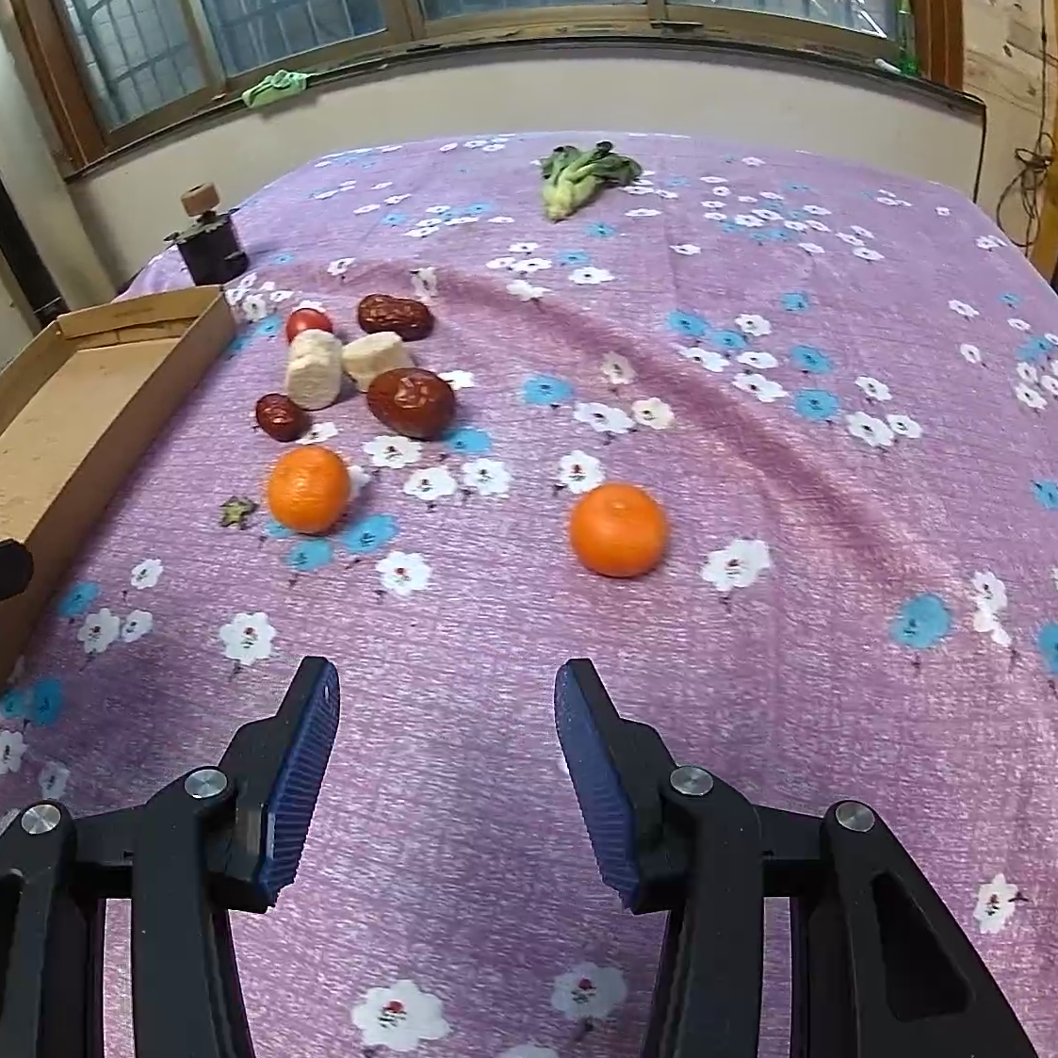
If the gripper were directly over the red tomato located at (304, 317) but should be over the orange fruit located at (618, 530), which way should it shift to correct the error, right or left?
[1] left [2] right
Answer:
[2] right
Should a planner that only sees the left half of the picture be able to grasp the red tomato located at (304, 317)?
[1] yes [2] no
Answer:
[1] yes
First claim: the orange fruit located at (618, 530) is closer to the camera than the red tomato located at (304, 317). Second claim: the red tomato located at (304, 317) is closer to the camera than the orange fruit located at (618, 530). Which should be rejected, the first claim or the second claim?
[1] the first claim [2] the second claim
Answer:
[2] the second claim
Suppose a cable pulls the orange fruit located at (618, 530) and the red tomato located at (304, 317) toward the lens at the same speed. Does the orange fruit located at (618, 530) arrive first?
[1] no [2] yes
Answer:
[2] yes
